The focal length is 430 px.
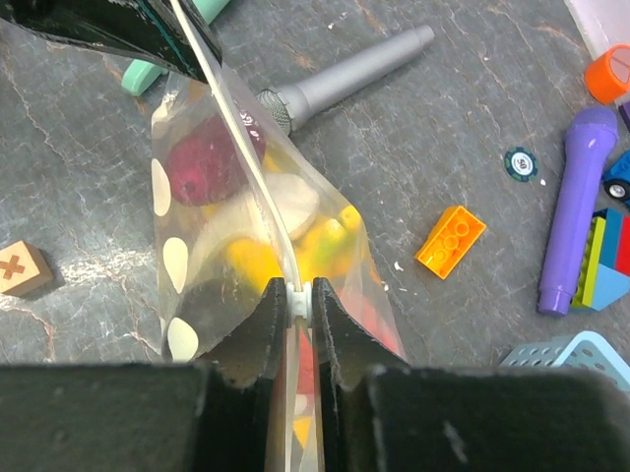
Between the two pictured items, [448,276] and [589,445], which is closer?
[589,445]

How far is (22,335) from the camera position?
0.324m

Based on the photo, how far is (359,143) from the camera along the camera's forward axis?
431 mm

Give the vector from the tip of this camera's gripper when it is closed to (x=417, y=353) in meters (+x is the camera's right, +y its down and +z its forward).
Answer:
(0.099, 0.091, 0.243)

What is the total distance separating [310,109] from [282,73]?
0.070 metres

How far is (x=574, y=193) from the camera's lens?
1.444 ft

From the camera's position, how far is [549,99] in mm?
502

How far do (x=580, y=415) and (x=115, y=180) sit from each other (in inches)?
15.49

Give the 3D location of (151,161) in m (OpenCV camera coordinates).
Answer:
(-0.147, -0.067, 0.379)

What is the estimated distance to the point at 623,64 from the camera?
498 millimetres

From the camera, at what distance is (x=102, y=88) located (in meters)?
0.385

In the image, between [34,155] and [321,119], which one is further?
[321,119]

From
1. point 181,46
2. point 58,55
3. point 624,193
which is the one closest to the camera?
point 181,46

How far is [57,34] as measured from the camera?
171 mm

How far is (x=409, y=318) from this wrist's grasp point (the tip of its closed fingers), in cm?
27.3

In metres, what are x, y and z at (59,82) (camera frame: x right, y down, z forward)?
(-0.231, -0.139, 0.377)

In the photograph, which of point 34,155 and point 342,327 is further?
point 34,155

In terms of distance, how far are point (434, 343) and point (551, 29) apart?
42.1 centimetres

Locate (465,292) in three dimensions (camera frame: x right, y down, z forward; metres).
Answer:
(0.147, 0.055, 0.418)

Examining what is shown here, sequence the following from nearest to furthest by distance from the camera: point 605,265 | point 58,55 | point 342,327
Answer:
point 342,327
point 58,55
point 605,265

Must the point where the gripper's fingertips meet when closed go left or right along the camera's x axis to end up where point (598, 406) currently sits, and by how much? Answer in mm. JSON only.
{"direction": "right", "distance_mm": 27}

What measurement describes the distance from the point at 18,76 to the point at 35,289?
0.193 meters

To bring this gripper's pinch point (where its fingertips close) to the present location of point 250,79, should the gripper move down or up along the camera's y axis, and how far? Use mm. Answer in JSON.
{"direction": "up", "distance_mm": 173}

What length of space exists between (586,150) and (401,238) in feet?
0.730

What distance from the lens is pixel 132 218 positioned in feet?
1.193

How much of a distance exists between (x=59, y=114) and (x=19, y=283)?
0.157 metres

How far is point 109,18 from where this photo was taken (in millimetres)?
166
